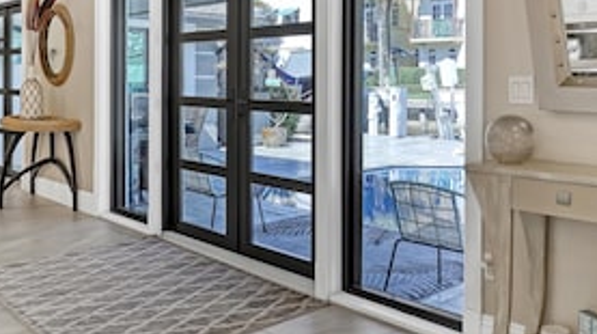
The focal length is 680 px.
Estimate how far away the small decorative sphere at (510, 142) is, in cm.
261.5
